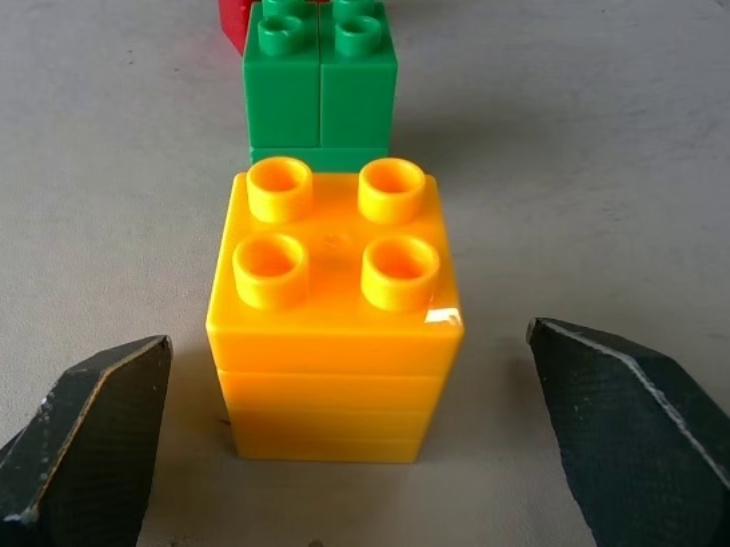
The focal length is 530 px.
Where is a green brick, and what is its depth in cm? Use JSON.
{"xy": [280, 54], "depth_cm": 10.5}
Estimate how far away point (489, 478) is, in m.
0.09
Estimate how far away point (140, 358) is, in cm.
8.2
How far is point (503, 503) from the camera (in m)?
0.09
